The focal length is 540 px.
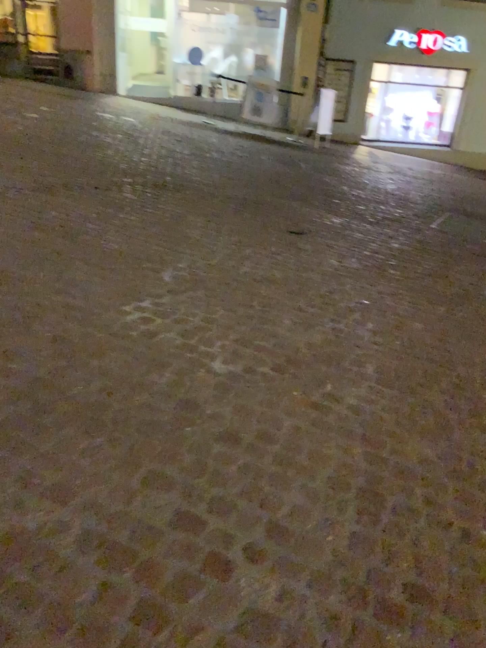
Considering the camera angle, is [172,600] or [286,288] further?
[286,288]

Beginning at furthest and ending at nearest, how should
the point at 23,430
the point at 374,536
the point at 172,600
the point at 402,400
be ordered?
the point at 402,400 > the point at 23,430 > the point at 374,536 > the point at 172,600

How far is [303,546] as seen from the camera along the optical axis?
5.15 feet

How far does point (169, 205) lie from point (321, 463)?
10.9ft

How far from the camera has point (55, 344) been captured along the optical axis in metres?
2.35

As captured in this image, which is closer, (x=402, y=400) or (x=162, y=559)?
(x=162, y=559)

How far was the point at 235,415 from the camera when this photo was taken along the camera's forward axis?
211cm

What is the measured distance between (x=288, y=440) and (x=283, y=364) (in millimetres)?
565

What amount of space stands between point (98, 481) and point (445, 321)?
2.49 meters

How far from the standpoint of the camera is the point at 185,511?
1.62 m

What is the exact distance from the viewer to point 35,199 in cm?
420

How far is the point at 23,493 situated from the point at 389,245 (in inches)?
159

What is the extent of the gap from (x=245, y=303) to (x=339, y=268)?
120 cm

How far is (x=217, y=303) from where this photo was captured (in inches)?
119

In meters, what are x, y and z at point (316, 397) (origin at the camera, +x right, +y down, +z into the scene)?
(0.32, 0.35, 2.31)

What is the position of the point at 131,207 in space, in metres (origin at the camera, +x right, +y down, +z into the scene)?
(-0.92, -0.91, 4.47)

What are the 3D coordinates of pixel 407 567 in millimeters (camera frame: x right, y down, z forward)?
(485, 733, 1569)

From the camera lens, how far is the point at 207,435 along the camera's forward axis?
1.97 meters

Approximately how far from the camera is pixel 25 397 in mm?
1988

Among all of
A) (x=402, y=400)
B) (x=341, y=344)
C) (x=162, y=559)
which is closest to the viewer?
(x=162, y=559)

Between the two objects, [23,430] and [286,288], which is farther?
[286,288]

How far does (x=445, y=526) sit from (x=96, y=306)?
1.88m

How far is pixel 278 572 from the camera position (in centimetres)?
148
